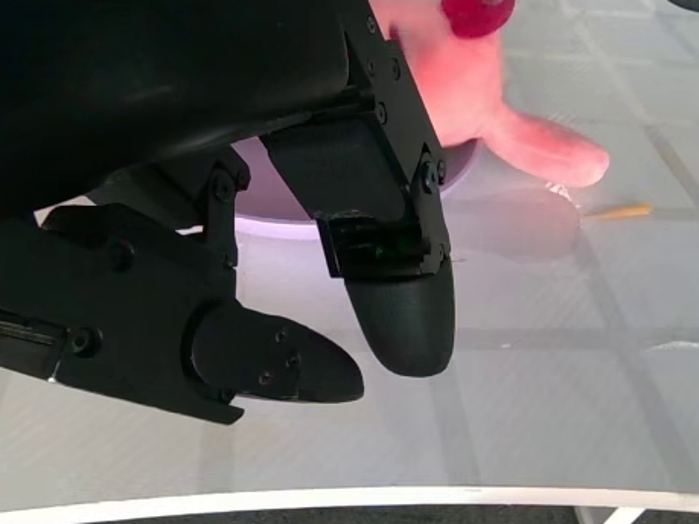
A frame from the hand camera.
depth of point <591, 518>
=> 96.7 cm
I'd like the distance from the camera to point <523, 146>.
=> 30.9 cm
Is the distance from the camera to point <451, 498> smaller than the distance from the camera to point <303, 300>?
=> yep
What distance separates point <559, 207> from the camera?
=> 34.0 cm
